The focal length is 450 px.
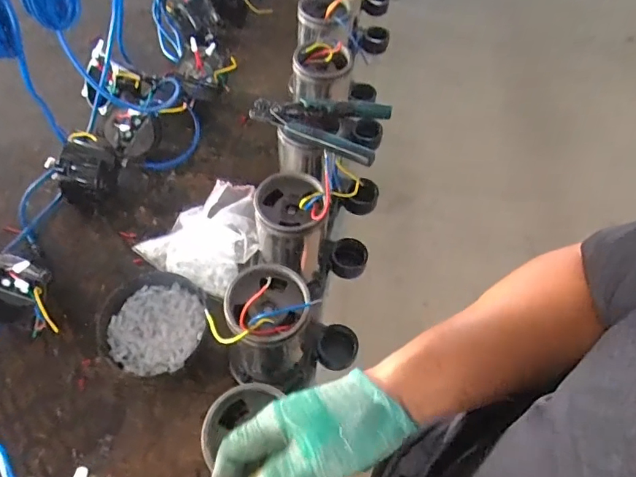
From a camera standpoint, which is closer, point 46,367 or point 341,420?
point 341,420

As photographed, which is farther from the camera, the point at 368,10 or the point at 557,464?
the point at 368,10

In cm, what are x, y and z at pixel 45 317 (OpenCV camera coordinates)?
(-36.0, 10.5, 58.1)

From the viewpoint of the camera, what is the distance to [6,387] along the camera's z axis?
56.7 cm

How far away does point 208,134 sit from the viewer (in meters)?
0.790

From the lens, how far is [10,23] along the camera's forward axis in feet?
1.476

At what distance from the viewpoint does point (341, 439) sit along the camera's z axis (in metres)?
0.309

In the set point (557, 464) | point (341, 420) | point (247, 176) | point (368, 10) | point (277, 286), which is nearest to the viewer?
point (557, 464)

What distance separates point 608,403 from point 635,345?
3.5 cm

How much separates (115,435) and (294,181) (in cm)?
38.8

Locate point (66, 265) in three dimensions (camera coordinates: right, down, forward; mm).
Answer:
(-375, 41, 659)

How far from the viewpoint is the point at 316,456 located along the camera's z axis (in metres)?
0.307

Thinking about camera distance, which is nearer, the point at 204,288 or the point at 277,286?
the point at 277,286

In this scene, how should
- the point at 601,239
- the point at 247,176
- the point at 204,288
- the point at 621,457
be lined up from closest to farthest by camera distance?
the point at 621,457 → the point at 601,239 → the point at 204,288 → the point at 247,176

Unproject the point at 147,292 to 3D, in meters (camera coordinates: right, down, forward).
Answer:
(-0.244, 0.077, 0.635)

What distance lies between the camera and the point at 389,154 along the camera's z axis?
1.609m

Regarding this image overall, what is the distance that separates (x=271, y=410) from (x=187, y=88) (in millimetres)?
690

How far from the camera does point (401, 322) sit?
62.16 inches

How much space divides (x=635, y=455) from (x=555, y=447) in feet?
0.147

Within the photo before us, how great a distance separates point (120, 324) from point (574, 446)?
55.1 cm

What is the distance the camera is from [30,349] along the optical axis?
59.4 cm

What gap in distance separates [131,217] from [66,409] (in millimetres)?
294

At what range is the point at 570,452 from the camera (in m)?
0.235
